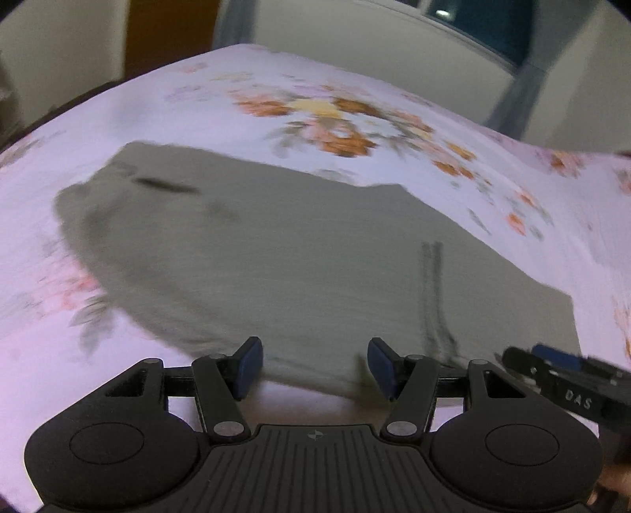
farther of the surface at x=86, y=381 and the surface at x=458, y=108 ... the surface at x=458, y=108
nearer the camera, the surface at x=160, y=385 or the surface at x=525, y=287 ... the surface at x=160, y=385
depth at the surface at x=492, y=135 ... 39.0 inches
camera-to-surface at x=394, y=229 distance ... 12.0 inches
the surface at x=272, y=135 depth (from camera) ... 16.0 inches
